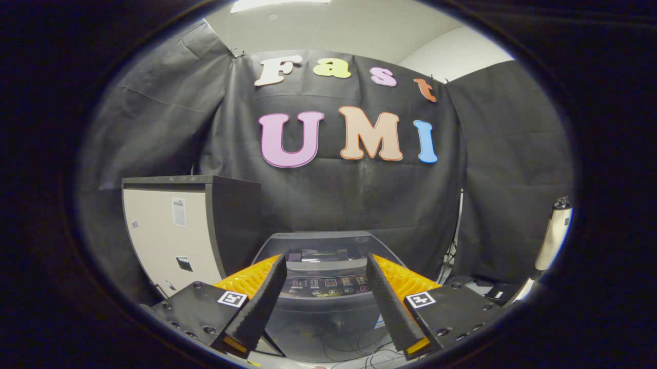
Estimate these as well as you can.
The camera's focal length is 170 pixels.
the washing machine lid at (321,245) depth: 19.7 inches
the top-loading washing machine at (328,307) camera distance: 9.6 inches
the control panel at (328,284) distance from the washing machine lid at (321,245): 7.8 inches
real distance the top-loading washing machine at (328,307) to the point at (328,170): 23.9 inches
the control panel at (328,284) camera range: 12.1 inches
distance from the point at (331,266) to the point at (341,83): 37.7 inches
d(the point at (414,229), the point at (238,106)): 47.5 inches
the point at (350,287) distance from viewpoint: 11.6 inches
